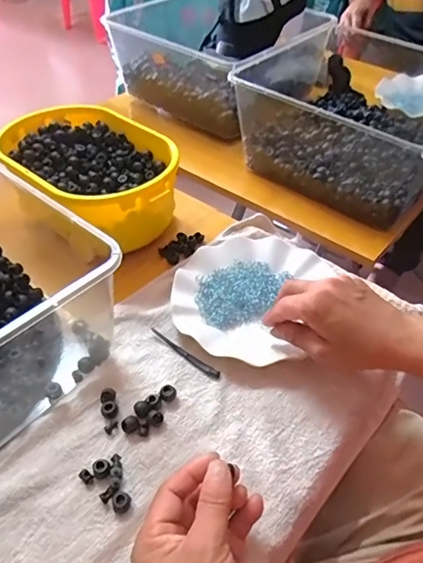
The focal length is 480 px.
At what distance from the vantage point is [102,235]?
40.0cm

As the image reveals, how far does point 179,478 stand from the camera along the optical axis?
1.126 feet

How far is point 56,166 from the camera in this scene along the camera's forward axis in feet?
2.011

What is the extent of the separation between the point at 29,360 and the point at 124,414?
0.113m

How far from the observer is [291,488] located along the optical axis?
394 mm

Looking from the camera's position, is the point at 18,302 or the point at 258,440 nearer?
the point at 258,440

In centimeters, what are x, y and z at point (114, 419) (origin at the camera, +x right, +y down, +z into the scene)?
(-8.9, 12.7, 44.1)

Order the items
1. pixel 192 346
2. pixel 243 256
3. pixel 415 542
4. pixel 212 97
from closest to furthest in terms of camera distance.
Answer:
1. pixel 415 542
2. pixel 192 346
3. pixel 243 256
4. pixel 212 97

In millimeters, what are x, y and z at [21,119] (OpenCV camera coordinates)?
(-246, -210, 637)

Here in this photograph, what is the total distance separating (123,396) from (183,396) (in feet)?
0.188

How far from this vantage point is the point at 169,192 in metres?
0.545

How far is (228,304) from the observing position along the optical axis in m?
0.525

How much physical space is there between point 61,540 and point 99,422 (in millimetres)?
99

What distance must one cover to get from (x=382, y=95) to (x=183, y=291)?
78.1 cm

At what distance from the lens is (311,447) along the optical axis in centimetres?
41.9

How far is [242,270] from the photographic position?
56.0 cm

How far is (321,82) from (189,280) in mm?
597

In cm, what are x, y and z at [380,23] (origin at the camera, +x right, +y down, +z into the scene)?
(48.8, -74.8, 136.6)

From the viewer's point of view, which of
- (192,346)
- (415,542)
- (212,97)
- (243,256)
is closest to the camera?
(415,542)

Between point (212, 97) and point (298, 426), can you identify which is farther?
point (212, 97)

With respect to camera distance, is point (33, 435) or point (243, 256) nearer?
point (33, 435)

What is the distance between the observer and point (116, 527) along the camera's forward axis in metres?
0.377

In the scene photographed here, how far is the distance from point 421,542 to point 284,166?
50.3 centimetres
